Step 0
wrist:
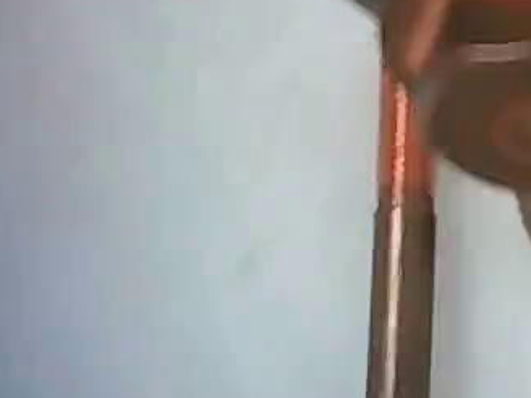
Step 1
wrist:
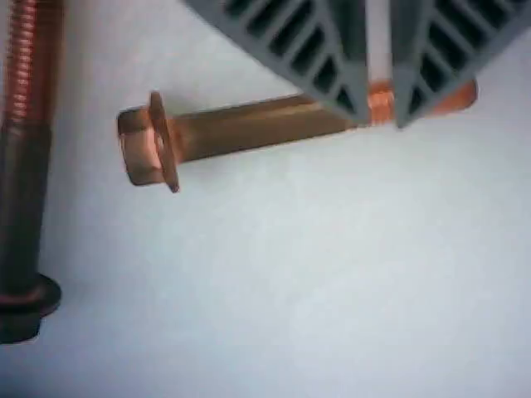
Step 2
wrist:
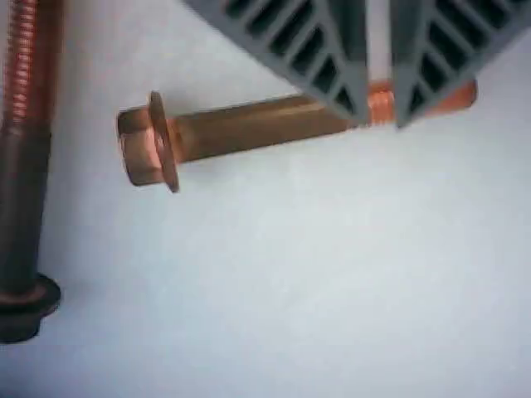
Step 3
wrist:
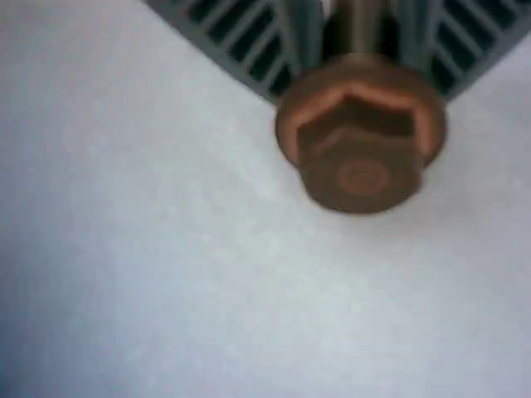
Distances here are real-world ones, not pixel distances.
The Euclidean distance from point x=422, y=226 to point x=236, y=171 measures 72 millimeters.
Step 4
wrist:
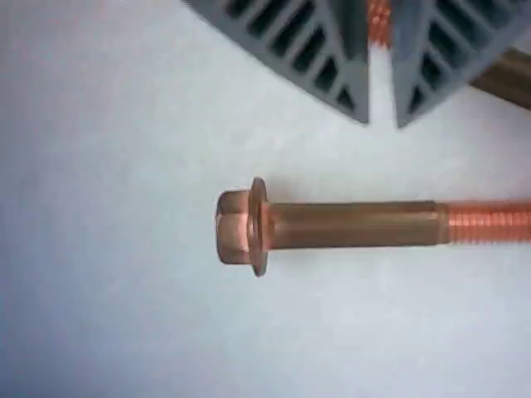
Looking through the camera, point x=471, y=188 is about 195 millimeters away.
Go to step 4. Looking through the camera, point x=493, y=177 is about 197 millimeters away.
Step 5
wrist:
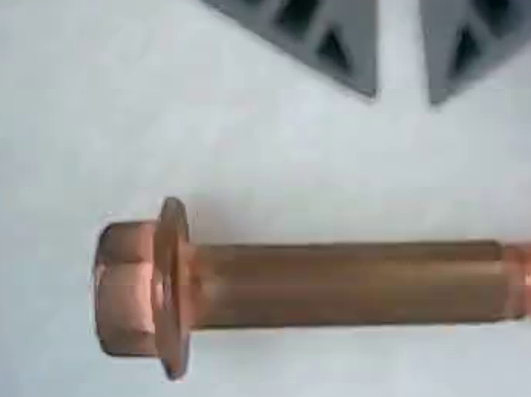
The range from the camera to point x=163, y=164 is 202 millimeters.
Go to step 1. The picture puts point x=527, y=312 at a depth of 149 millimeters.
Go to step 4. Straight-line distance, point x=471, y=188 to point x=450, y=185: 11 millimeters.
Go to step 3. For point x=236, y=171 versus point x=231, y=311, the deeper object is point x=231, y=311.
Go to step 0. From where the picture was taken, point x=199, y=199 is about 267 millimeters away.
